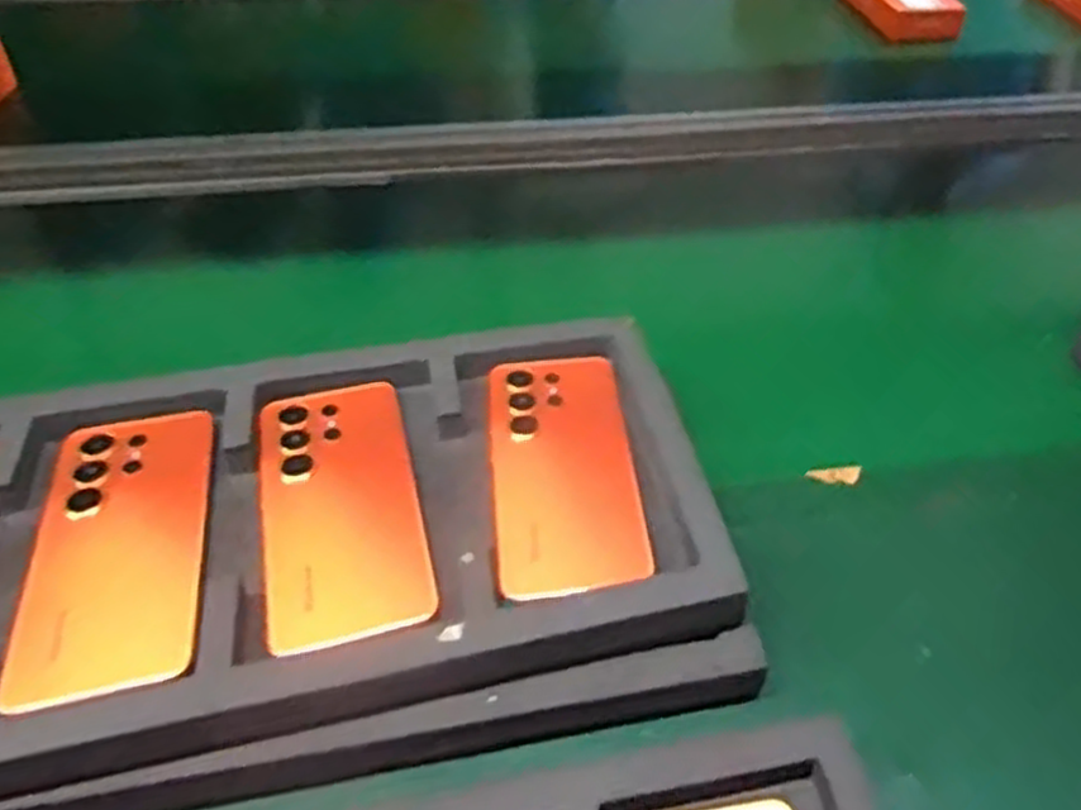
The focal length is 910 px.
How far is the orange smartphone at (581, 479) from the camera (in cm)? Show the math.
Edge pixels: (553, 358), (576, 594)
Real size across the line of sight ~ 13.3 cm
Size in the image = sqrt((576 - 553)**2 + (594 - 358)**2) = 237 px
Distance = focal length * real size / size in the image = 910 * 13.3 / 237 = 51.1 cm
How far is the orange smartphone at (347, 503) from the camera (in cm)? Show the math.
Edge pixels: (349, 386), (349, 643)
Real size across the line of sight ~ 13.7 cm
Size in the image = 643 - 386 = 257 px
Distance = focal length * real size / size in the image = 910 * 13.7 / 257 = 48.5 cm
